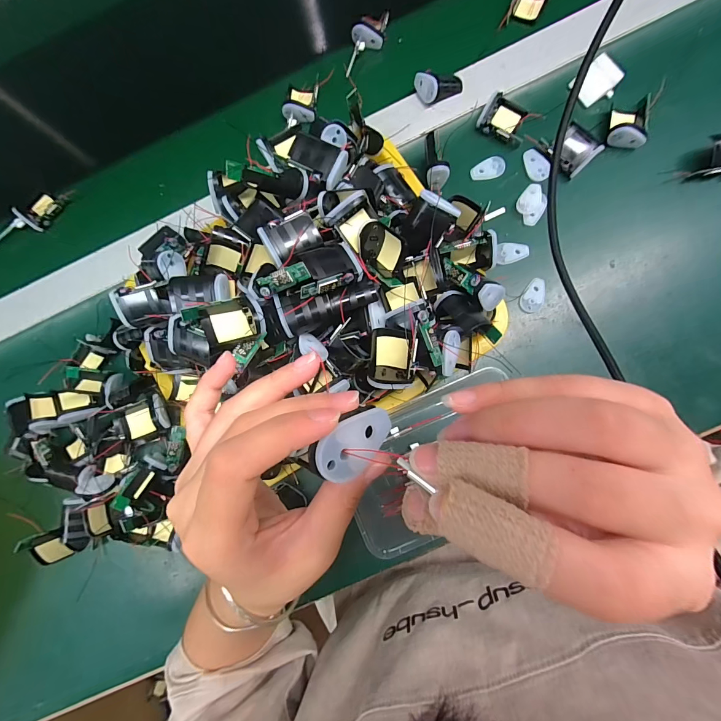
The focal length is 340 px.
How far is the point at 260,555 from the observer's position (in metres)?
0.131

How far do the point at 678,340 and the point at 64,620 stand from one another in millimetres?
696

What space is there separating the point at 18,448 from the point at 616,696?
0.543 meters

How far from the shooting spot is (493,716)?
188 mm

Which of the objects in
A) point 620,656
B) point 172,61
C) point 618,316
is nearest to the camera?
point 620,656

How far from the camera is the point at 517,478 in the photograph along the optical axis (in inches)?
3.64

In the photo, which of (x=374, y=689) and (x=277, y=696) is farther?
(x=277, y=696)

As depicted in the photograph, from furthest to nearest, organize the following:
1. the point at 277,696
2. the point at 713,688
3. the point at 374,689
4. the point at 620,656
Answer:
1. the point at 277,696
2. the point at 374,689
3. the point at 620,656
4. the point at 713,688

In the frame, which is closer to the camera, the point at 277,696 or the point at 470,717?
the point at 470,717

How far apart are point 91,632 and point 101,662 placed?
0.031 m

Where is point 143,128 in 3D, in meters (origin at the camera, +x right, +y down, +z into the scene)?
(-0.373, -0.399, 0.587)

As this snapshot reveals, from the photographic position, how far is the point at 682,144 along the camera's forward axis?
1.112ft

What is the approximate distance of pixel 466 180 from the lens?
366mm

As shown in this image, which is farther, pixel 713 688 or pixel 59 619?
pixel 59 619

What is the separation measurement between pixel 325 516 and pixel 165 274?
0.854ft

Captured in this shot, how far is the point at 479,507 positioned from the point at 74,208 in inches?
22.04

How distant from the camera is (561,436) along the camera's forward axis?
9.4cm

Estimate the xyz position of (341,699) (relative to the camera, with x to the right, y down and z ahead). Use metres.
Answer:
(-0.013, 0.227, 0.228)

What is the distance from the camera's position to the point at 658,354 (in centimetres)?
33.2

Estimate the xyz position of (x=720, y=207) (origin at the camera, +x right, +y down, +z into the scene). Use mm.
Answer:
(363, -155, 344)

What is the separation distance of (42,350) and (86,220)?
0.593 ft

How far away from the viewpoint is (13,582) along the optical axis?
378mm

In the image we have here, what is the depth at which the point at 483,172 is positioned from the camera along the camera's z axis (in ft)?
1.191
